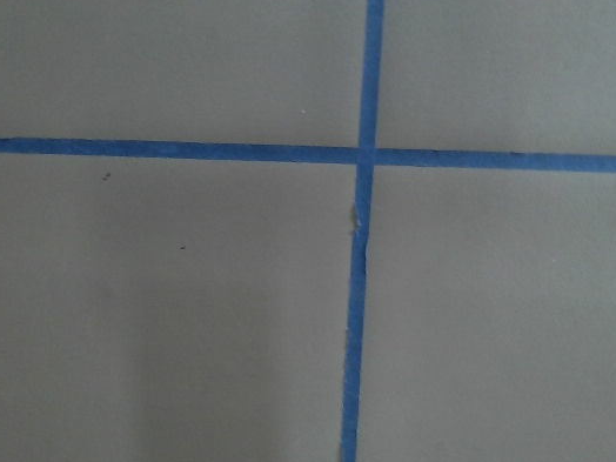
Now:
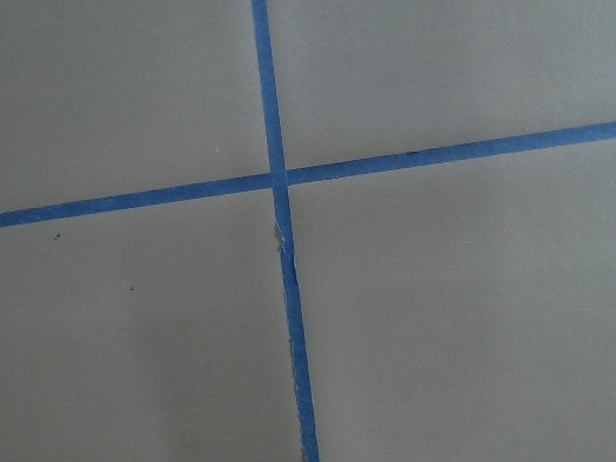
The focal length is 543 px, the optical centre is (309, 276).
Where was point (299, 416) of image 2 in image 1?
[343, 410]
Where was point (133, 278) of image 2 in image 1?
[187, 236]
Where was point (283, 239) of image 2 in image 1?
[359, 222]
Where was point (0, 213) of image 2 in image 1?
[45, 137]
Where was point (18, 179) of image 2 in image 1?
[69, 102]
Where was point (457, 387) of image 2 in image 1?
[512, 407]
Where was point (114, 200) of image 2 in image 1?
[177, 146]
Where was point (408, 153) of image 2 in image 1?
[512, 153]
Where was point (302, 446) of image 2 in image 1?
[341, 440]
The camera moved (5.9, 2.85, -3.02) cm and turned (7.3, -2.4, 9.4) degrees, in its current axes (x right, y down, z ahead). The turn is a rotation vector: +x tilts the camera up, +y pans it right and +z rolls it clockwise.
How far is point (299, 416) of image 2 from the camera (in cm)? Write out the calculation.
Same point in image 1: (343, 410)
Lens distortion: small
With the camera's turn undone = (343, 410) rotated by (-7.3, 2.4, -9.4) degrees = (396, 477)
Parallax in x = 396 - 299 = 97 px
Pixels from centre = 396 - 309 = 87 px
Depth = (focal length * move right - pixels from centre * move ahead) / parallax = (543 * 5.9 - 87 * (-3.02)) / 97 = (3203.7 - (-262.74)) / 97 = 3466.44 / 97 = 35.7 cm
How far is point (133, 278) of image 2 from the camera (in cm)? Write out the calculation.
Same point in image 1: (187, 236)
Lens distortion: small
With the camera's turn undone = (187, 236) rotated by (-7.3, 2.4, -9.4) degrees = (211, 323)
Parallax in x = 211 - 133 = 78 px
Pixels from centre = 211 - 309 = -98 px
Depth = (focal length * move right - pixels from centre * move ahead) / parallax = (543 * 5.9 - (-98) * (-3.02)) / 78 = (3203.7 - 295.96) / 78 = 2907.74 / 78 = 37.3 cm
